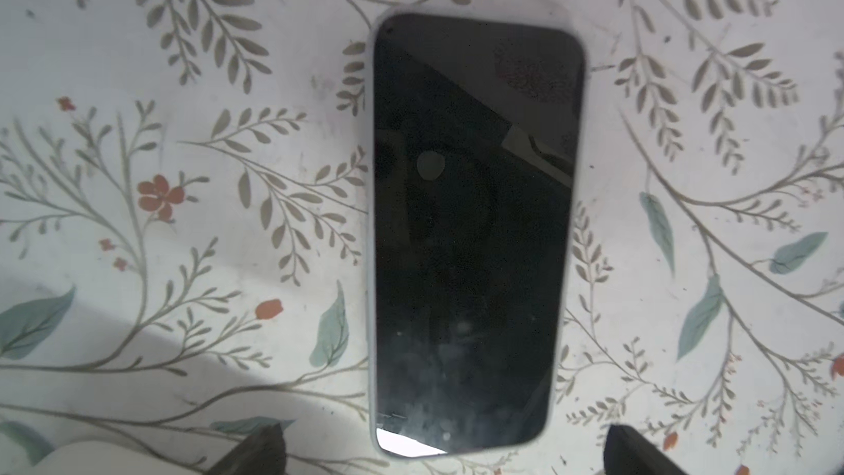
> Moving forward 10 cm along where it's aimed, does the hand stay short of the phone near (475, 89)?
Nope.
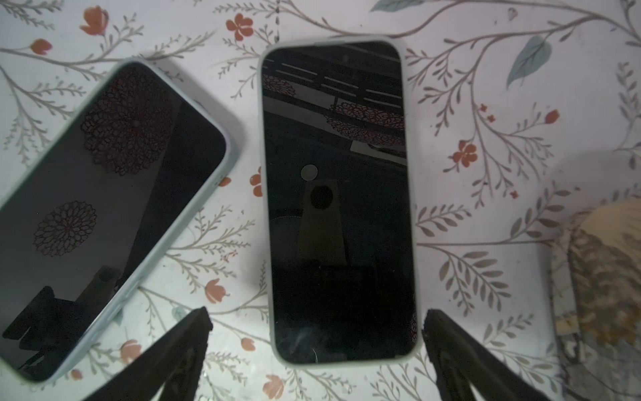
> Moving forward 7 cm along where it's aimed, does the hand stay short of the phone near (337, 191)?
Nope.
